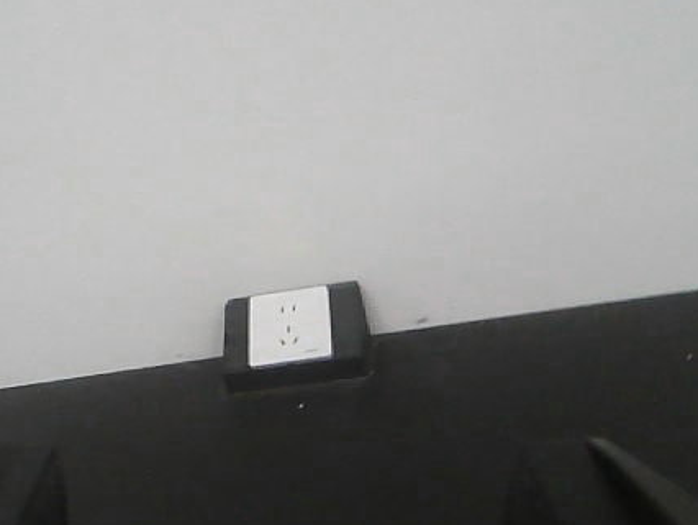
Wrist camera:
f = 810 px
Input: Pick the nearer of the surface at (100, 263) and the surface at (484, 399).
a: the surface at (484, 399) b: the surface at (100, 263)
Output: a: the surface at (484, 399)
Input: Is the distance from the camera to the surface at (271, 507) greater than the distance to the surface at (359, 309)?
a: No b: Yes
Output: a: No
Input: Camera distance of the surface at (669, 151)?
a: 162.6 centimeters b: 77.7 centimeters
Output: b: 77.7 centimeters
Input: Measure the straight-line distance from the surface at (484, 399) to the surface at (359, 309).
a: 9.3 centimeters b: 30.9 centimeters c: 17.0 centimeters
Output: c: 17.0 centimeters
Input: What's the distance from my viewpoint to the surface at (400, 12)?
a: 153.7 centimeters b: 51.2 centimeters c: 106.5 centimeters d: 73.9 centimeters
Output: d: 73.9 centimeters
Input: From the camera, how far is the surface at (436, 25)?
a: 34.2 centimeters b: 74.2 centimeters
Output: b: 74.2 centimeters
